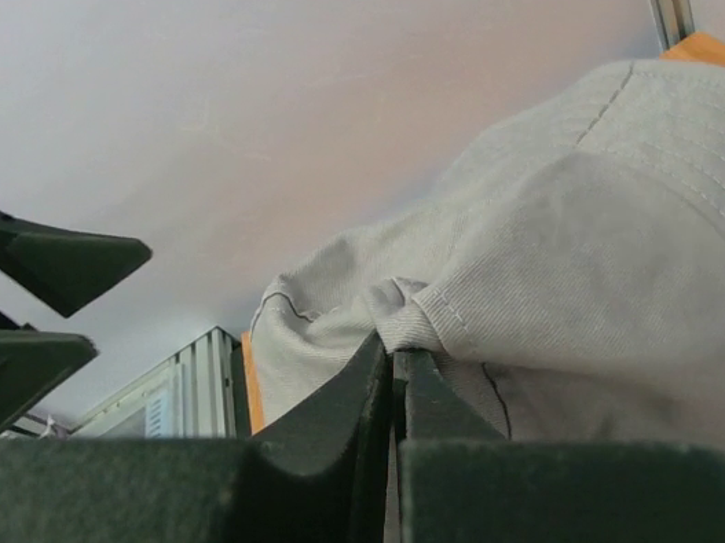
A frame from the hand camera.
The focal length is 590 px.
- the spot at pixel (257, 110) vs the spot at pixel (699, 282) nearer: spot at pixel (699, 282)
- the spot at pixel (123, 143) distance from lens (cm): 66.4
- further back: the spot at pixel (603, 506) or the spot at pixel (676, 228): spot at pixel (676, 228)
